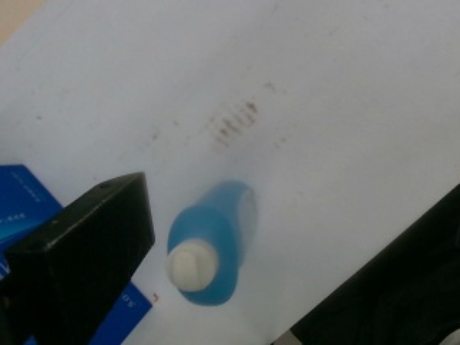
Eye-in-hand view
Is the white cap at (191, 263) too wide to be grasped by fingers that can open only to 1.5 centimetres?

yep

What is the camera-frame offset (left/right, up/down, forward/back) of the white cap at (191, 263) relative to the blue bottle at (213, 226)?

0.8 centimetres to the left, 1.9 centimetres down, 3.0 centimetres back

